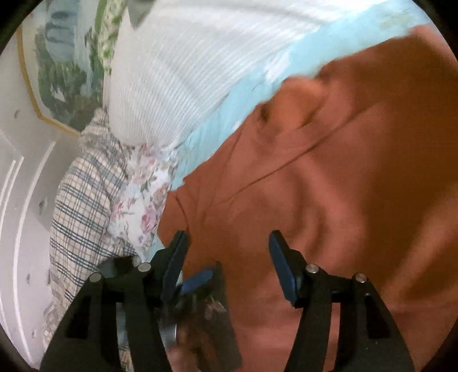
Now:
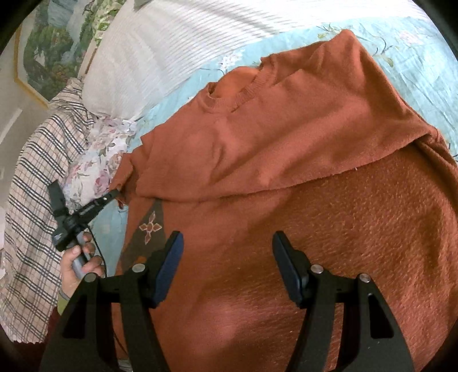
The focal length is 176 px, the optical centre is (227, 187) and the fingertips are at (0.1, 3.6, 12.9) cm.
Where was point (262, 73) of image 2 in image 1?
[333, 93]
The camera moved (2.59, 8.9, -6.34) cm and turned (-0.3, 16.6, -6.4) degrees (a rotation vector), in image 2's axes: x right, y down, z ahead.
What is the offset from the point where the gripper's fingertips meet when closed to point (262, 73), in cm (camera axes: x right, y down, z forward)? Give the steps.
Same point in image 1: (333, 93)
Lens distortion: too large to triangulate
Depth by eye ~ 24.5 cm
Right of the camera ~ 5.9 cm
Down from the camera ~ -19.0 cm
Offset = (right, down, depth) - fingertips = (5.9, -19.0, 24.5) - (0.1, 3.6, 12.9) = (5.8, -22.6, 11.6) cm
Between the fingers? no
